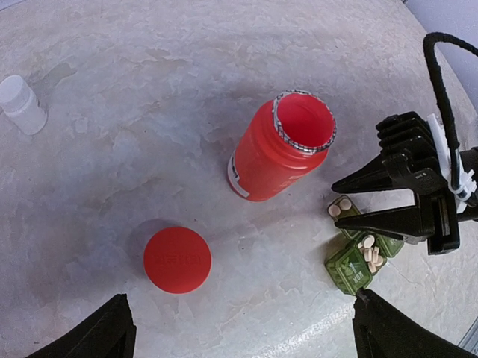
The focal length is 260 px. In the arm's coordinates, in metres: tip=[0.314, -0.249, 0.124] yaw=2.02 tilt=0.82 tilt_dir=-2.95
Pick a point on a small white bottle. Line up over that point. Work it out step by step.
Small white bottle: pixel (19, 101)
Going straight down, the gripper lands at: (204, 287)
Error right in the image ≈ -0.168 m
Error up in the image ≈ 0.132 m
Image right, in the arm's axes = (cos(yaw), sin(yaw)) = (cos(2.02), sin(2.02)) = (-0.434, 0.901)
Image up, in the arm's axes = (-sin(yaw), cos(yaw)) = (-0.901, -0.434)
Move = error right × image right + error up × image up = -0.168 × (-0.434, 0.901) + 0.132 × (-0.901, -0.434) = (-0.046, -0.209) m
Goal = tip + move = (0.314, -0.249) + (-0.046, -0.209) = (0.268, -0.458) m
Distance to move = √((-0.046)² + (-0.209)²) = 0.214 m
Lined up to begin with (within 0.02 m)? 0.214 ≥ 0.02, so no
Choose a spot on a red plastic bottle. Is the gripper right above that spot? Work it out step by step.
Red plastic bottle: pixel (286, 141)
Going straight down, the gripper lands at: (204, 287)
Error right in the image ≈ 0.029 m
Error up in the image ≈ 0.081 m
Image right, in the arm's axes = (cos(yaw), sin(yaw)) = (cos(2.02), sin(2.02)) = (-0.434, 0.901)
Image up, in the arm's axes = (-sin(yaw), cos(yaw)) = (-0.901, -0.434)
Move = error right × image right + error up × image up = 0.029 × (-0.434, 0.901) + 0.081 × (-0.901, -0.434) = (-0.086, -0.009) m
Goal = tip + move = (0.314, -0.249) + (-0.086, -0.009) = (0.228, -0.258) m
Distance to move = √((-0.086)² + (-0.009)²) = 0.086 m
Lined up (within 0.02 m)? 0.086 ≥ 0.02, so no
